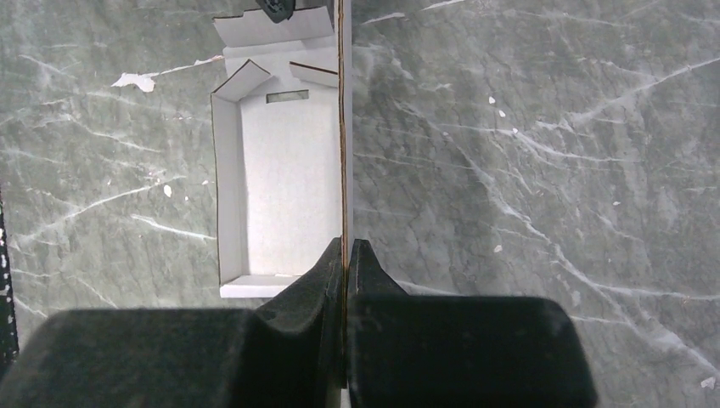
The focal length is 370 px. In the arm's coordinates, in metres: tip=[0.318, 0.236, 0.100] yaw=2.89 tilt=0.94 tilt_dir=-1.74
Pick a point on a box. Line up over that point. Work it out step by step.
Box: pixel (278, 102)
Spot straight below the gripper: (374, 239)
Error right in the picture ≈ -0.064 m
Error up in the picture ≈ 0.092 m
Picture right, in the arm's axes = (cos(yaw), sin(yaw)) = (cos(2.89), sin(2.89)) = (-0.969, 0.249)
Picture up, in the arm's axes = (-sin(yaw), cos(yaw)) = (-0.249, -0.969)
Move = error right · picture right + error up · picture up = -0.064 · (-0.969, 0.249) + 0.092 · (-0.249, -0.969) = (0.039, -0.105) m
Goal = tip + move = (0.318, 0.236) + (0.039, -0.105) = (0.357, 0.131) m
Length of the move = √(0.039² + (-0.105)²) = 0.112 m
Lined up before moving (within 0.02 m)? 0.112 ≥ 0.02, so no
